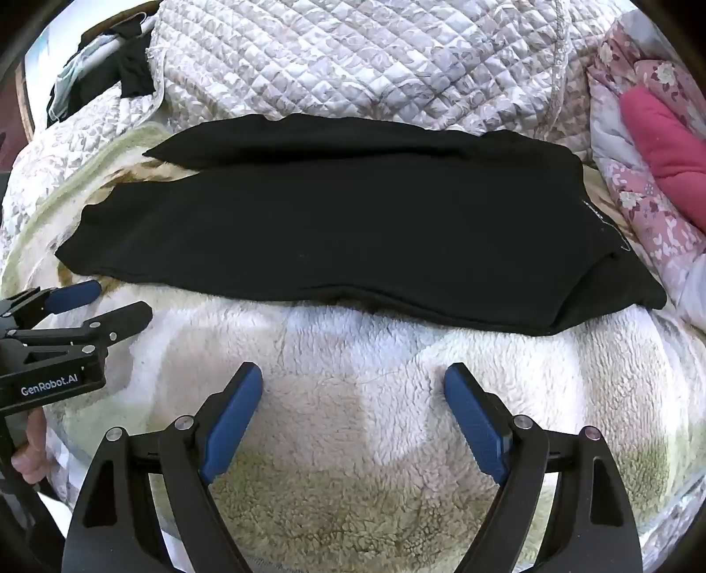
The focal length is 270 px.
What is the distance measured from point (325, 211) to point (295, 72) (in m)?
0.363

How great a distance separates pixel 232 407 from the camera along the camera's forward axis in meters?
0.079

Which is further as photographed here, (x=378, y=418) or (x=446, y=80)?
(x=446, y=80)

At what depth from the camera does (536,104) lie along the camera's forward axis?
27.4 cm

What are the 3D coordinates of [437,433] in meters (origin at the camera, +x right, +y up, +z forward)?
(0.036, -0.057, 0.099)

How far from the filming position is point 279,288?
0.141m

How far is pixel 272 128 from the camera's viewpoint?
31.7 centimetres

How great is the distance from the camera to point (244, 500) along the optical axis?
8.1cm

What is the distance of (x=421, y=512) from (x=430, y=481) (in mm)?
14

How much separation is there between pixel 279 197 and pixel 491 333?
0.177 meters

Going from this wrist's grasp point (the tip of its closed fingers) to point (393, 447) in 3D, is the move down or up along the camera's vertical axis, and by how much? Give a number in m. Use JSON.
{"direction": "down", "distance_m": 0.025}

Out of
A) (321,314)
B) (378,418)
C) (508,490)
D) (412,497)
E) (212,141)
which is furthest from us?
(212,141)

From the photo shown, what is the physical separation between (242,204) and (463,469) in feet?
0.745

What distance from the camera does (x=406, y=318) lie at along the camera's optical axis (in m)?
0.137

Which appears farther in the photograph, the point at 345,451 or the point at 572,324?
the point at 572,324

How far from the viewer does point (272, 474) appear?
9.0 centimetres

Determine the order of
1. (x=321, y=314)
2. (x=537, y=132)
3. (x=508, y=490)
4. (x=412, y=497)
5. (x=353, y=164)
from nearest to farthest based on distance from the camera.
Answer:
(x=508, y=490), (x=412, y=497), (x=321, y=314), (x=353, y=164), (x=537, y=132)

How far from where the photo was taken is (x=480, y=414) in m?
0.076

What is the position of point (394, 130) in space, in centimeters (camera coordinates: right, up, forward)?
(4.5, 17.3, 24.4)

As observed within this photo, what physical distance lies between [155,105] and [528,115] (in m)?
0.719

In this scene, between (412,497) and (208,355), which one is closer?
(412,497)

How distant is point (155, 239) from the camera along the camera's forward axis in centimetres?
18.5

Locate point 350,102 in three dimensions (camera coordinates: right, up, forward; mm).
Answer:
(-1, 311, 355)

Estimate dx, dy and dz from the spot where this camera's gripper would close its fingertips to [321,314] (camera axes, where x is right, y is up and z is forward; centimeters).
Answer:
(-1.6, 2.7, 1.1)

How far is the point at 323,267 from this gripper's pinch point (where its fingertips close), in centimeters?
5.7

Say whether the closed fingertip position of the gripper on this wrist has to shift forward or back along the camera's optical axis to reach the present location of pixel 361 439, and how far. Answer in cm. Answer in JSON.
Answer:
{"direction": "back", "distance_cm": 2.9}

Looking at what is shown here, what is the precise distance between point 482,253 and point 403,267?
52 mm
